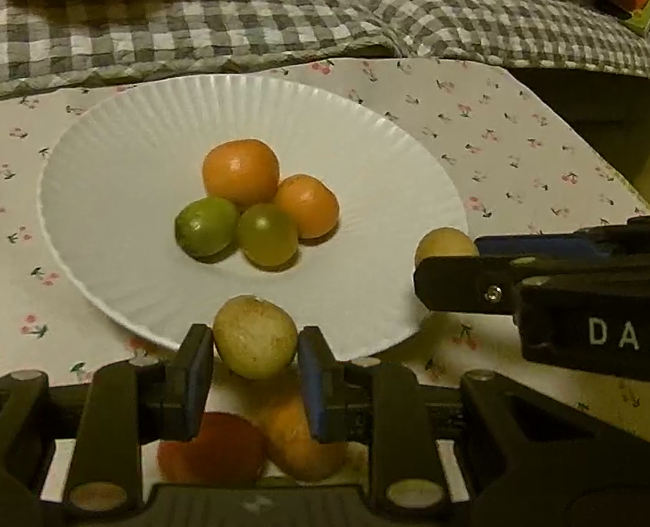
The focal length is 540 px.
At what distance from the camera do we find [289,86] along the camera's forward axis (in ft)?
1.07

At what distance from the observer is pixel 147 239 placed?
246 millimetres

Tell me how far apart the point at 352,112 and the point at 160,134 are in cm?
11.8

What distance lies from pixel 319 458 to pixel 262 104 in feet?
0.72

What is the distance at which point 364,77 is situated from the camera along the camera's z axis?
415 mm

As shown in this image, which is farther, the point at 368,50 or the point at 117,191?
the point at 368,50

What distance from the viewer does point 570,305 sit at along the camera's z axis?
110 millimetres

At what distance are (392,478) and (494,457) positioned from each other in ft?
0.06

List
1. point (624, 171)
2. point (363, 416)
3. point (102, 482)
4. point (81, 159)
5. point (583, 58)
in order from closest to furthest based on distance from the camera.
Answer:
point (102, 482) < point (363, 416) < point (81, 159) < point (583, 58) < point (624, 171)

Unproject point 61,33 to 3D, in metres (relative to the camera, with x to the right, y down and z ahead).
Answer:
(-0.186, -0.163, 0.325)

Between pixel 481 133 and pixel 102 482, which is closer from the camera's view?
pixel 102 482

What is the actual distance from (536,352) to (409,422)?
1.88 inches

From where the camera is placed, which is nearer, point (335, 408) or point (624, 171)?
point (335, 408)

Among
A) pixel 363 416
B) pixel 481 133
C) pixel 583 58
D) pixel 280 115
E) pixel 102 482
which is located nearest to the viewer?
pixel 102 482

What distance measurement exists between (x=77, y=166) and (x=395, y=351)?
17.8 centimetres

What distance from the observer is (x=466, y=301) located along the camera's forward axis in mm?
164

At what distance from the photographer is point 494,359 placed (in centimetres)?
26.3

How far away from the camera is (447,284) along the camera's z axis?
0.17m

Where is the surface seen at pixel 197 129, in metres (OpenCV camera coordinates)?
(-0.075, -0.079, 0.305)

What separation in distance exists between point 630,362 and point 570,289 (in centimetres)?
2.2

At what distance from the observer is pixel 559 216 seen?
1.197 ft

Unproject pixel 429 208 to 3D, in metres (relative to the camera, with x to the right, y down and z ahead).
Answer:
(0.055, -0.028, 0.281)

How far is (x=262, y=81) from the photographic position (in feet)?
1.07
